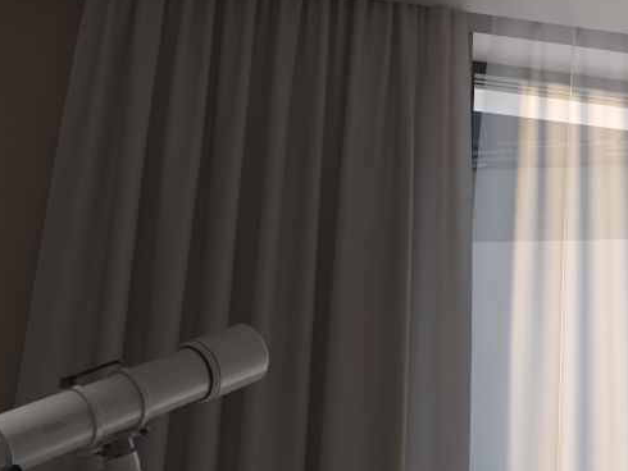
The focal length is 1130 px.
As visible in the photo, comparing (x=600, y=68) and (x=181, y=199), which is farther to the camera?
(x=600, y=68)

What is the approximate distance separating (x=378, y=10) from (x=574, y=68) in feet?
1.88

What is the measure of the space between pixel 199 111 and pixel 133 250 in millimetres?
392

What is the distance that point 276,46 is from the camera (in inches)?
117

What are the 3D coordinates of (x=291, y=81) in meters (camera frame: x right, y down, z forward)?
(-0.05, -0.39, 2.94)

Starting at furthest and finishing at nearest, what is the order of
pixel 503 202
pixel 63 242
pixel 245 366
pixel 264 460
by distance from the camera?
pixel 503 202, pixel 63 242, pixel 264 460, pixel 245 366

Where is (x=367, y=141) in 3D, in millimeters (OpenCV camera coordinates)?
(138, -239, 2901)

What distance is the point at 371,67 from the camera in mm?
3007

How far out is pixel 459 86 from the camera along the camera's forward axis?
9.90 feet

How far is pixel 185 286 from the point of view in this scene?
2.68m

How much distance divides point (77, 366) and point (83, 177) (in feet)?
1.53

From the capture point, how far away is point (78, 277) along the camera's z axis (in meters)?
2.71

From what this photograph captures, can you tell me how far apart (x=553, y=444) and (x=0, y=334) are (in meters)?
1.35

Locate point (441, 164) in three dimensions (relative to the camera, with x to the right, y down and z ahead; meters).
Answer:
(0.33, -0.18, 2.88)

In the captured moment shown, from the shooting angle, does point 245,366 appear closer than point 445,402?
Yes

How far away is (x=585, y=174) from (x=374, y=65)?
0.63m

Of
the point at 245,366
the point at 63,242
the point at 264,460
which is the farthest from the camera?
the point at 63,242

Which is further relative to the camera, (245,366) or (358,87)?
(358,87)

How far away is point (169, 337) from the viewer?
260cm

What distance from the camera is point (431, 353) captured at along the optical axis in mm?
2669

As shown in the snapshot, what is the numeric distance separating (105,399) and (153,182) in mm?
1057

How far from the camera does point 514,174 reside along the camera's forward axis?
2.95 metres

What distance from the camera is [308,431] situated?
104 inches
